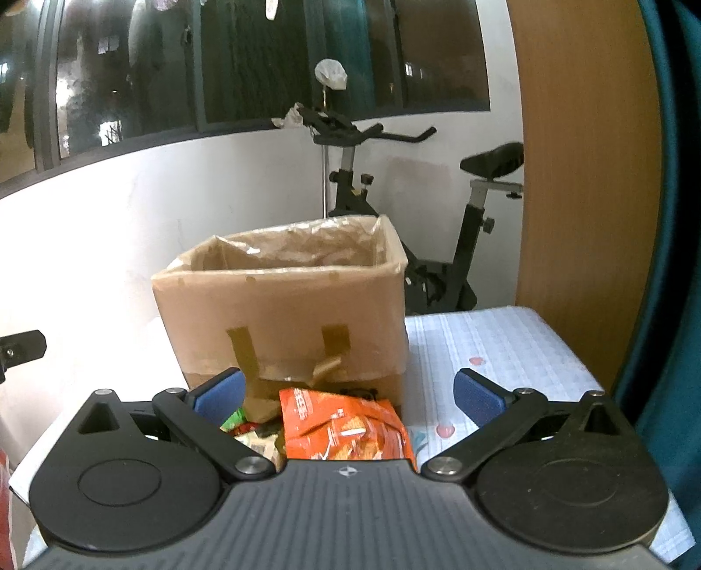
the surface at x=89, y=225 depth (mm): 843
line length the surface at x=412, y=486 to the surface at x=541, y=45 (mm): 744
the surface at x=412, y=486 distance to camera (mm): 50
